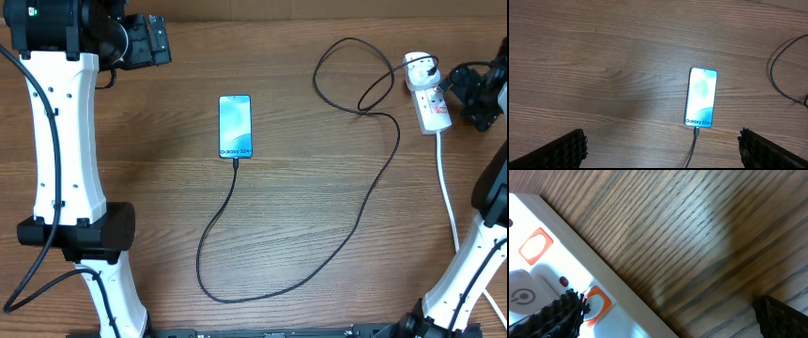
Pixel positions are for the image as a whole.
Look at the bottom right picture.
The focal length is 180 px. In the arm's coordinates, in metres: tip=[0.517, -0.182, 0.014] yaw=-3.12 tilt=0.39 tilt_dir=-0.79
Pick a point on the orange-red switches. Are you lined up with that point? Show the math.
Orange-red switches: pixel (535, 246)
Where the gripper would land: (681, 289)
Error right in the picture ≈ -0.090 m
Error up in the picture ≈ 0.026 m
Picture right, in the arm's axes = (cos(yaw), sin(yaw)) = (cos(-3.12), sin(-3.12)) = (-1.000, -0.022)
Picture up, in the arm's axes = (-sin(yaw), cos(yaw)) = (0.022, -1.000)
Move = error right * picture right + error up * picture up = -0.090 * (-1.000, -0.022) + 0.026 * (0.022, -1.000) = (0.091, -0.024) m
Goal = tip + move = (0.517, -0.182) + (0.091, -0.024) = (0.608, -0.206) m
Distance to move = sqrt(0.091^2 + (-0.024)^2) = 0.094 m
Lined up (within 0.02 m)? 0.094 >= 0.02, so no
